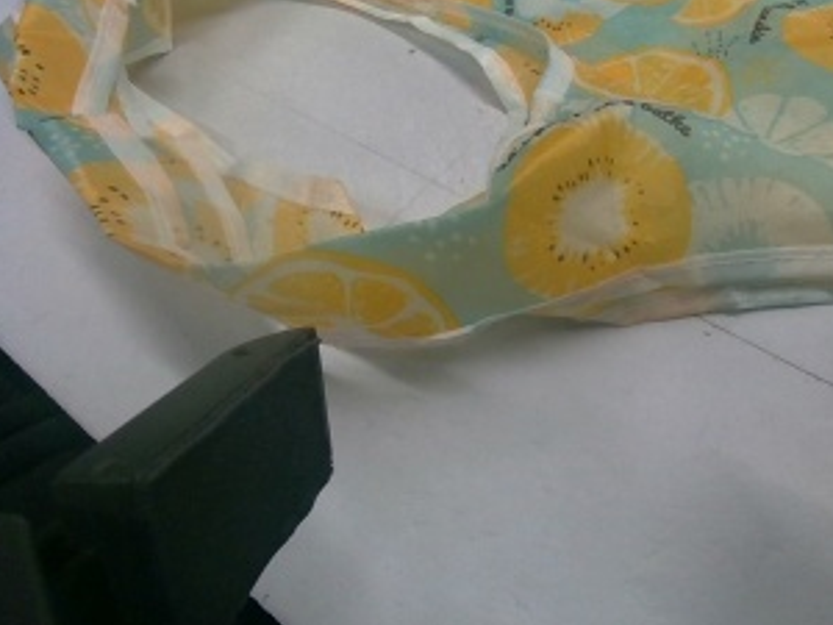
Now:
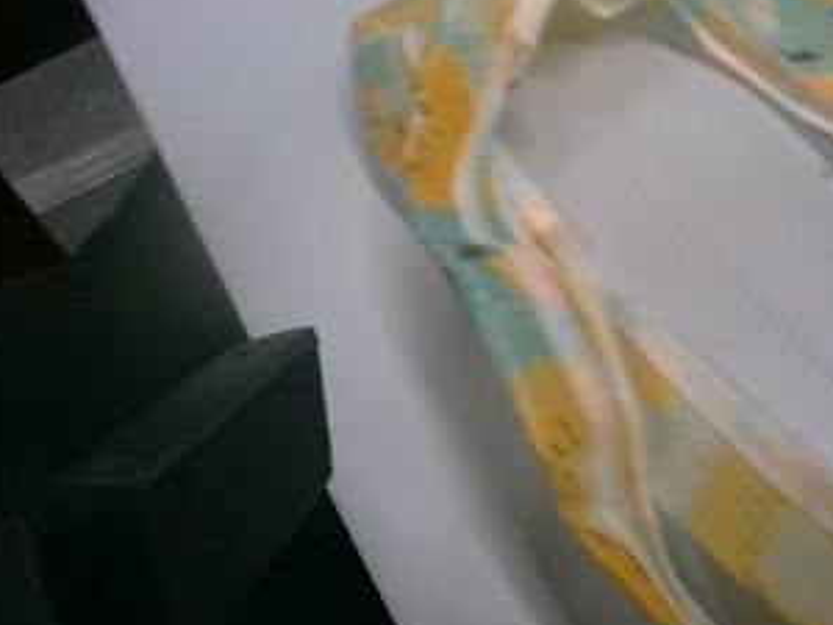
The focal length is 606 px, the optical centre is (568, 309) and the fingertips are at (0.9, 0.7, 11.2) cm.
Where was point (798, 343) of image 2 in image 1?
[392, 160]
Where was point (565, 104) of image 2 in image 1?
[208, 58]
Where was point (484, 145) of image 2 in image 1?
[109, 82]
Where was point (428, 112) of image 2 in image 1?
[28, 52]
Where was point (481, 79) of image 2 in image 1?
[88, 31]
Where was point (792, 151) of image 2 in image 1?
[387, 44]
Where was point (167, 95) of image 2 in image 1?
out of view
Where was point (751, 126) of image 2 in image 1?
[354, 35]
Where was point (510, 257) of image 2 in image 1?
[89, 118]
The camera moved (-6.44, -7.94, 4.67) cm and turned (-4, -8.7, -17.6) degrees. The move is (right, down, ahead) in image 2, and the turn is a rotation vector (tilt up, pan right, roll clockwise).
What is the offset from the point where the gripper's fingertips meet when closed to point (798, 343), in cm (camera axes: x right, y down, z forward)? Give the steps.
Same point in image 1: (392, 160)
Lens distortion: small
Corrected for the turn = (392, 160) rotated by (4, 8.7, 17.6) degrees = (543, 87)
Disparity in y = 87 − 343 = -256 px
Pixels from centre = 87 − 309 = -222 px
Depth = (focal length × move down − pixels from centre × move ahead) / disparity = (606 × (-7.94) − (-222) × 4.67) / (-256) = (-4811.64 − (-1036.74)) / (-256) = -3774.9 / (-256) = 14.7 cm
Right of the camera = (x − centre x) × depth / focal length = (798 − 568) × 14.7 / 606 = 5.6 cm
Down from the camera = (y − centre y) × depth / focal length = (343 − 309) × 14.7 / 606 = 0.8 cm
Offset = (right, down, depth) − fingertips = (5.6, 0.8, 14.7) − (0.9, 0.7, 11.2) = (4.7, 0.1, 3.5) cm
Is that point where the fingertips would close? no
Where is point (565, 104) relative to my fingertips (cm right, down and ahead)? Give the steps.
Same point in image 1: (208, 58)
Lens distortion: small
Corrected for the turn = (208, 58) rotated by (4, 8.7, 17.6) degrees = (405, -56)
Disparity in x = 405 − 565 = -160 px
Pixels from centre = 405 − 568 = -163 px
Depth = (focal length × move right − pixels from centre × move ahead) / disparity = (606 × (-6.44) − (-163) × 4.67) / (-160) = (-3902.64 − (-761.21)) / (-160) = -3141.43 / (-160) = 19.6 cm
Right of the camera = (x − centre x) × depth / focal length = (565 − 568) × 19.6 / 606 = -0.1 cm
Down from the camera = (y − centre y) × depth / focal length = (104 − 309) × 19.6 / 606 = -6.6 cm
Offset = (right, down, depth) − fingertips = (-0.1, -6.6, 19.6) − (0.9, 0.7, 11.2) = (-1.0, -7.3, 8.4) cm
Is that point where the fingertips would close? no
